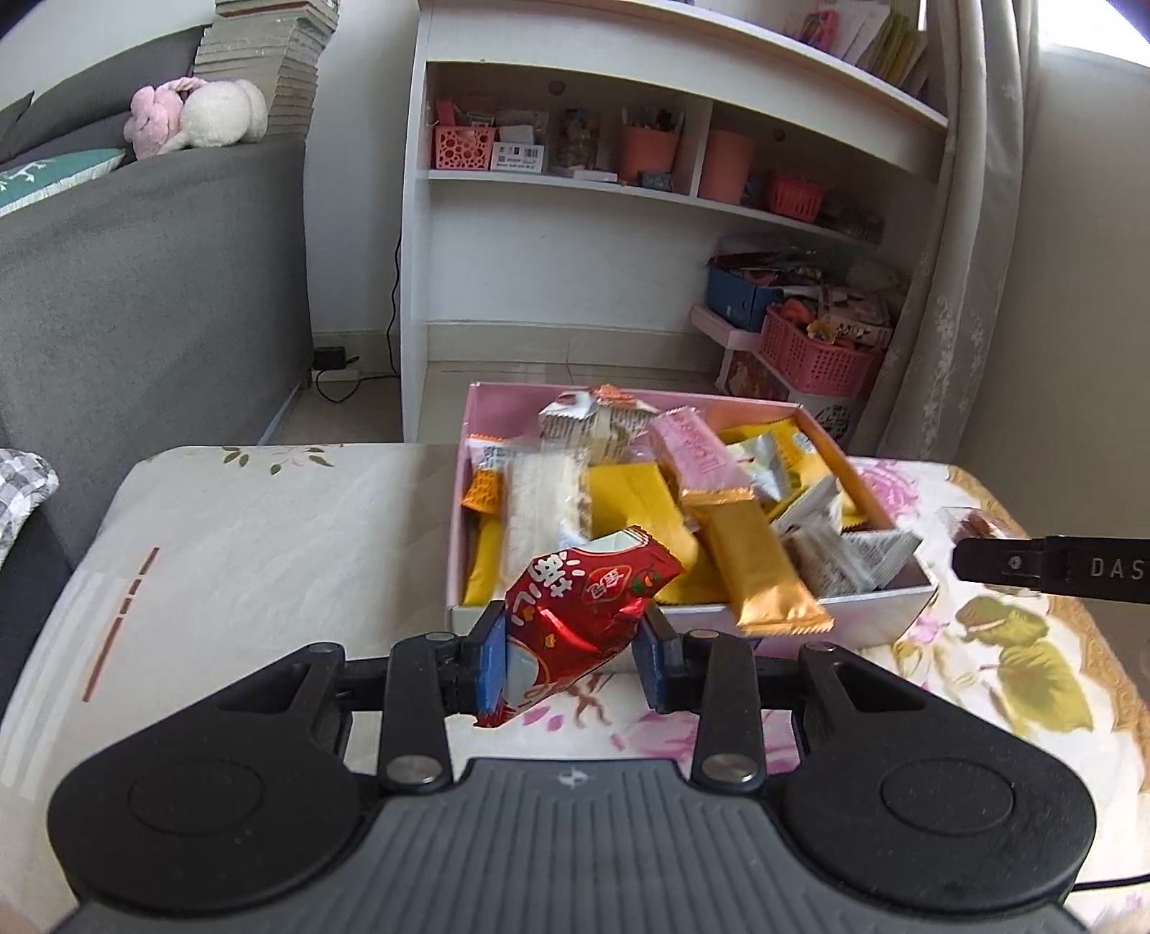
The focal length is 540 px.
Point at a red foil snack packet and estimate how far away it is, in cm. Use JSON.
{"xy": [576, 604], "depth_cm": 13.3}
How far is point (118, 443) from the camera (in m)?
0.372
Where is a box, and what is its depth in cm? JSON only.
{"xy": [504, 410], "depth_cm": 36.6}
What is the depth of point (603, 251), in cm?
110.2
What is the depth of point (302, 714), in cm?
6.8
